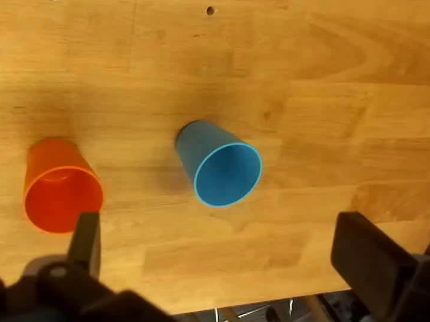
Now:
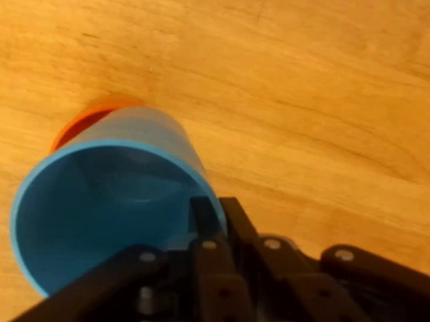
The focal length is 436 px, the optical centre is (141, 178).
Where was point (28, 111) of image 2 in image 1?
out of view
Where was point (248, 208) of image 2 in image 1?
[153, 182]
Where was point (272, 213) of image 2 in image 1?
[170, 180]
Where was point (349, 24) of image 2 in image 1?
[186, 58]
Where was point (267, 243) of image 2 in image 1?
on the gripper
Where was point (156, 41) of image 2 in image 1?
[64, 99]
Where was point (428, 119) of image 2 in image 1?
[250, 100]
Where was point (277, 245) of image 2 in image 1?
on the gripper
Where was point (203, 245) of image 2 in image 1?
on the gripper
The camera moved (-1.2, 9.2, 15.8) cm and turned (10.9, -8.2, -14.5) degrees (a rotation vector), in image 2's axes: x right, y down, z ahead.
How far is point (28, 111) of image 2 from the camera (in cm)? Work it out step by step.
Match in image 1: out of view, so can't triangulate
Estimated depth ~ 32.2 cm
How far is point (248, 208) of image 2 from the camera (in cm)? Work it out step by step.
Match in image 1: (153, 182)
Lens distortion: small
Without the rotation = (153, 182) rotated by (-10.9, 8.2, 14.5) degrees = (204, 277)
Parallax in y = 277 - 208 = 69 px
Pixels from centre = 277 - 178 = 99 px
Depth = (focal length * move down - pixels from centre * move ahead) / parallax = (436 * 9.2 - 99 * 15.8) / 69 = (4011.2 - 1564.2) / 69 = 2447 / 69 = 35.5 cm
